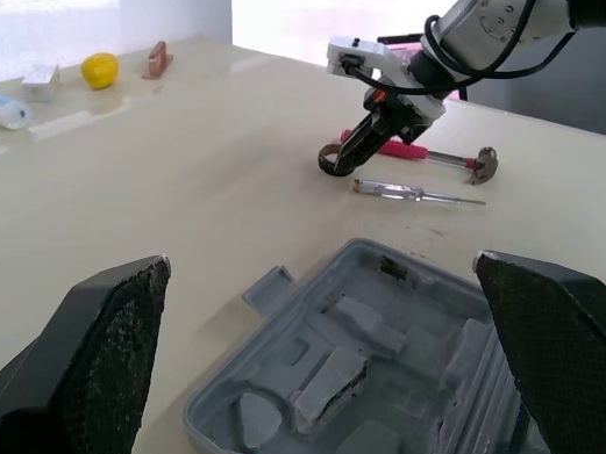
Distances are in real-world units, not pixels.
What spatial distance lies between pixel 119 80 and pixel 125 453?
72.1 cm

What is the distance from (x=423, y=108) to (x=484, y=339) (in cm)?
21.4

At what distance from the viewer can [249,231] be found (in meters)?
0.38

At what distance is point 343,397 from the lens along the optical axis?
0.24 meters

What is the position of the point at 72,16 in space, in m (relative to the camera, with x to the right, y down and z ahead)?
(-0.364, -0.334, 0.698)

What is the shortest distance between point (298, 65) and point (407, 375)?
2.204ft

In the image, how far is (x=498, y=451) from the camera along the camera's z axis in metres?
0.22

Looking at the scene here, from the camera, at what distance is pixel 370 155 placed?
0.45 m

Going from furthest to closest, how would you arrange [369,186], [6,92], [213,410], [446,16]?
[6,92] → [369,186] → [446,16] → [213,410]

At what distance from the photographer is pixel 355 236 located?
0.38 m

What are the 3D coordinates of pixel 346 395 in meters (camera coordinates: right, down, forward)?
(0.023, 0.089, 0.245)

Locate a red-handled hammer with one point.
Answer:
[397, 152]

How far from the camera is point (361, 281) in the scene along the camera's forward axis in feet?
1.05

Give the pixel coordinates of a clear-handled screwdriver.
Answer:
[420, 194]

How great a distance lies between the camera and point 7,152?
0.47 m

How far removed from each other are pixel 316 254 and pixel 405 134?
160mm

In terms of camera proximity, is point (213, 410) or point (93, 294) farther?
point (213, 410)

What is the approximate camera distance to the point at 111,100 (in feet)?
2.03

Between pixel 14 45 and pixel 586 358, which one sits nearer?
pixel 586 358
